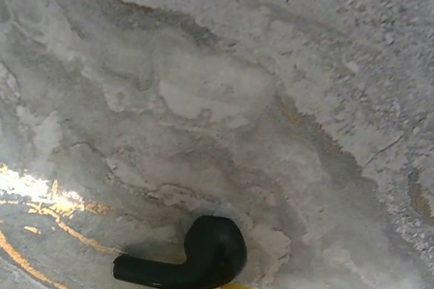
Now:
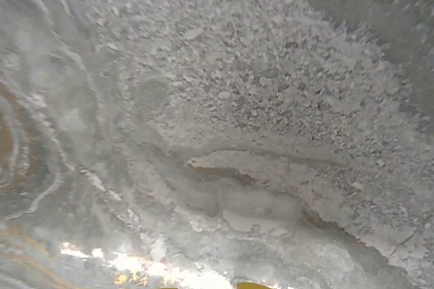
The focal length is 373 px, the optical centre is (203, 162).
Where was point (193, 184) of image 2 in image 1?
[118, 32]
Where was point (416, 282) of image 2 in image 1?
[384, 199]
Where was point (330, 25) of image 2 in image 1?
out of view
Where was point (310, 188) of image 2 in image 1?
[292, 63]
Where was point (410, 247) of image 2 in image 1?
[390, 156]
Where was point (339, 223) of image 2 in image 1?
[317, 118]
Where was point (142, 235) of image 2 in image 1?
[20, 110]
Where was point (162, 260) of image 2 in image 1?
[53, 152]
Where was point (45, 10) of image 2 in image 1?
out of view
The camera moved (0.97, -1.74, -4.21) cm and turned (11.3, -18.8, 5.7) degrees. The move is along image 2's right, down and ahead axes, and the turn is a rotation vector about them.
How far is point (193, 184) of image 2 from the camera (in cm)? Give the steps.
Match in image 1: (118, 32)
Lens distortion: small
With the camera's turn undone = (118, 32) rotated by (-11.3, 18.8, -5.7) degrees = (235, 115)
Parallax in y = 115 - 184 = -69 px
Pixels from centre = 115 - 162 = -47 px
Depth = (focal length * move down - pixels from centre * move ahead) / parallax = (373 * (-1.74) - (-47) * (-4.21)) / (-69) = (-649.02 - 197.87) / (-69) = -846.89 / (-69) = 12.3 cm
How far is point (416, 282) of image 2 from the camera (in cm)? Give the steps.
Match in image 1: (384, 199)
Lens distortion: small
With the camera's turn undone = (384, 199) rotated by (-11.3, 18.8, -5.7) degrees = (594, 266)
Parallax in x = 594 - 416 = 178 px
Pixels from centre = 594 - 203 = 391 px
Depth = (focal length * move right - pixels from centre * move ahead) / parallax = (373 * 0.97 - 391 * (-4.21)) / 178 = (361.81 - (-1646.11)) / 178 = 2007.92 / 178 = 11.3 cm
